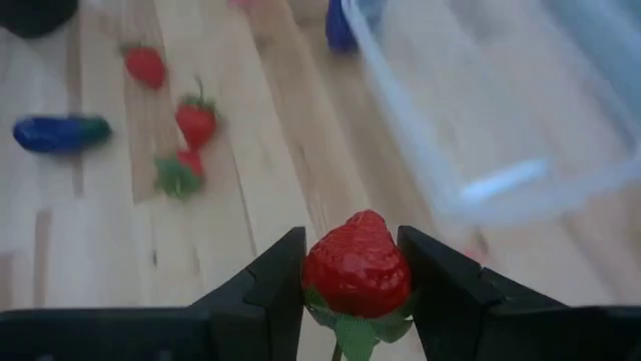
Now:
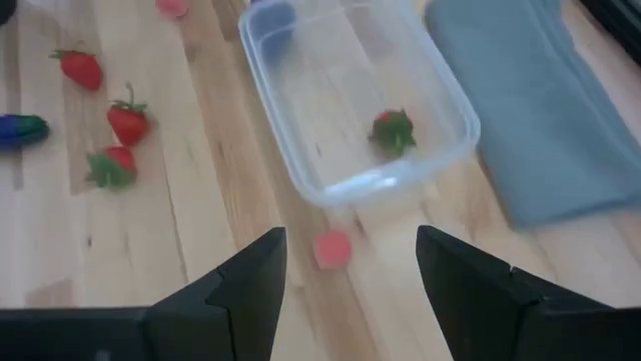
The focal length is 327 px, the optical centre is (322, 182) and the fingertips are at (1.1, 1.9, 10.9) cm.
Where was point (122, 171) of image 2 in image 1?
[192, 177]
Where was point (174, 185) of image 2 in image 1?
[249, 192]
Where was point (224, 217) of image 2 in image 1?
[310, 230]
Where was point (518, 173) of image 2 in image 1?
out of view
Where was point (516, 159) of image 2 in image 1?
out of view
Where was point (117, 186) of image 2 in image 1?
[185, 193]
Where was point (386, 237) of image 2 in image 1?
[513, 253]
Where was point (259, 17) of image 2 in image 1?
out of view
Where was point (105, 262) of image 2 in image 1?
[173, 282]
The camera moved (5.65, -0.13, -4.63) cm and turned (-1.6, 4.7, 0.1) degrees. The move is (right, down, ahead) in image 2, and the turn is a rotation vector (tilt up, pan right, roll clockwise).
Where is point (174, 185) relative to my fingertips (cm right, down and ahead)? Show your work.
Same point in image 1: (249, 192)
Lens distortion: small
With the camera's turn undone = (249, 192) rotated by (1.6, -4.7, -0.1) degrees = (220, 183)
Shift in x = 220 - 174 = 46 px
Pixels from centre = 220 - 322 = -102 px
Depth = (focal length * move right - pixels from centre * move ahead) / shift = (327 * 5.65 - (-102) * (-4.63)) / 46 = (1847.55 - 472.26) / 46 = 1375.29 / 46 = 29.9 cm
Right of the camera = (x - centre x) * depth / focal length = (174 - 322) * 29.9 / 327 = -13.5 cm
Down from the camera = (y - centre y) * depth / focal length = (185 - 182) * 29.9 / 327 = 0.3 cm
Offset = (right, down, depth) - fingertips = (-13.5, 0.3, 29.9) - (1.1, 1.9, 10.9) = (-14.6, -1.6, 19.0) cm
Is that point where the fingertips would close? no
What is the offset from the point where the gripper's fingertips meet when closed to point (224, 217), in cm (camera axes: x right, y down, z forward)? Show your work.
Same point in image 1: (310, 230)
Lens distortion: small
With the camera's turn undone = (310, 230) rotated by (1.6, -4.7, -0.1) degrees = (283, 221)
Shift in x = 283 - 224 = 59 px
Pixels from centre = 283 - 322 = -39 px
Depth = (focal length * move right - pixels from centre * move ahead) / shift = (327 * 5.65 - (-39) * (-4.63)) / 59 = (1847.55 - 180.57) / 59 = 1666.98 / 59 = 28.3 cm
Right of the camera = (x - centre x) * depth / focal length = (224 - 322) * 28.3 / 327 = -8.5 cm
Down from the camera = (y - centre y) * depth / focal length = (217 - 182) * 28.3 / 327 = 3.0 cm
Offset = (right, down, depth) - fingertips = (-8.5, 3.0, 28.3) - (1.1, 1.9, 10.9) = (-9.6, 1.1, 17.4) cm
Is that point where the fingertips would close? no
